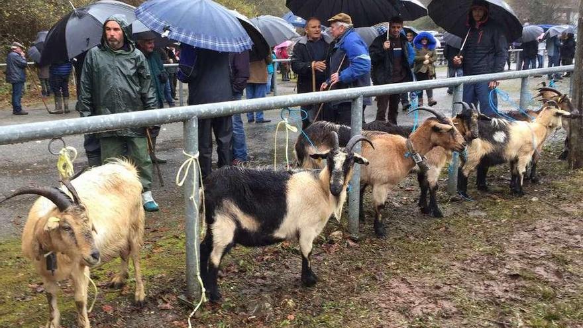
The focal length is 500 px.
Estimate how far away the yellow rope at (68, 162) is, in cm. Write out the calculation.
Edge pixels: (69, 146), (63, 179)
Physical size ~ 20.1 cm
Size in the image = sqrt((69 - 63)**2 + (179 - 146)**2) = 34 px
Depth = focal length * physical size / size in the image = 500 * 20.1 / 34 = 295.6 cm
